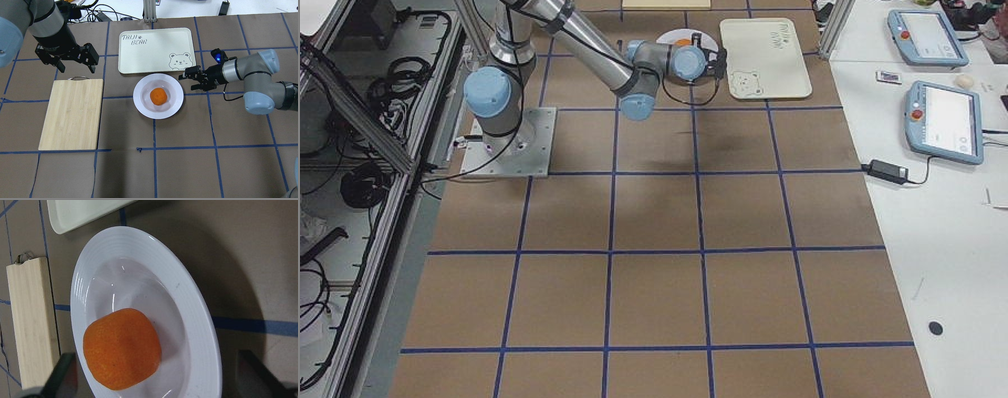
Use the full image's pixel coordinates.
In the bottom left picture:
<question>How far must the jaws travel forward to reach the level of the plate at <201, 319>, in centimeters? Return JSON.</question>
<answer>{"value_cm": 2.7}</answer>
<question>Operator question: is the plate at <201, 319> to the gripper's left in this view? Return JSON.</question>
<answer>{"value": false}</answer>
